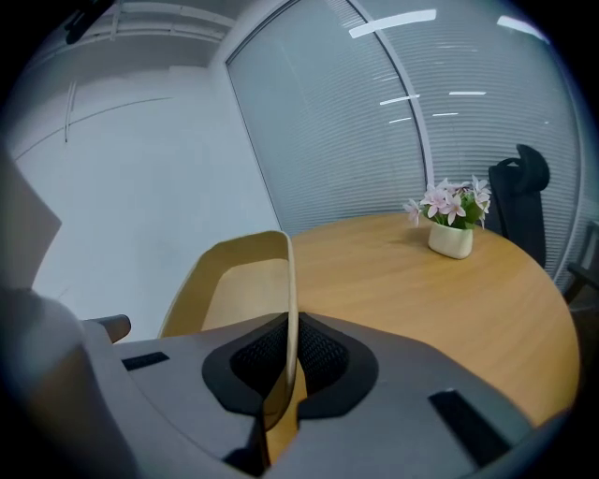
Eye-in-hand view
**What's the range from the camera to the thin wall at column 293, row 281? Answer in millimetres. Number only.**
113

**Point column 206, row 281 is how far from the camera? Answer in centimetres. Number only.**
14.6

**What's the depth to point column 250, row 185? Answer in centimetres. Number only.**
102.7

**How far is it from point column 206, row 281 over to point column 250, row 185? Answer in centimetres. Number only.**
104.0

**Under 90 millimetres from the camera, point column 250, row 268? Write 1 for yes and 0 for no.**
0

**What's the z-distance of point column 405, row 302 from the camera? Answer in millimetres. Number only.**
209

